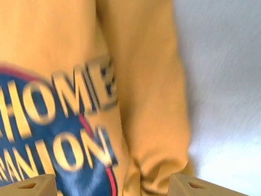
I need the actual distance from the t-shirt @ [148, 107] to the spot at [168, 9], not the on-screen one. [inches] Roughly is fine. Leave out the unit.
2

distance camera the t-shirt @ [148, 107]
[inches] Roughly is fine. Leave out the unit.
6

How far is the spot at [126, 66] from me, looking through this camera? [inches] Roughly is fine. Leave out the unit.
6

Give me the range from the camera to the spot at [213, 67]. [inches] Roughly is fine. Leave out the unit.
5

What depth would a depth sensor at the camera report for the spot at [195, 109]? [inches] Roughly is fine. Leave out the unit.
6

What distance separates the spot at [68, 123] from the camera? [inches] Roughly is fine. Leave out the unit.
6

